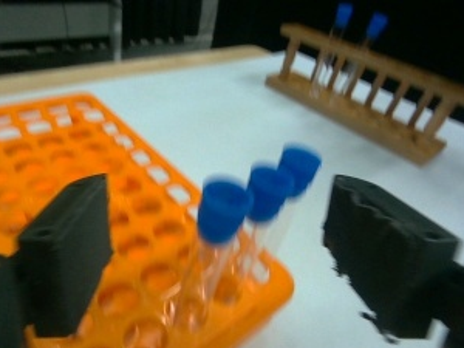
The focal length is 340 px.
Please, the length of the wooden rack at (x=412, y=139) (mm)? Roughly is fine.
214
the depth at the wooden rack at (x=412, y=139) (mm)? Roughly is fine.
403
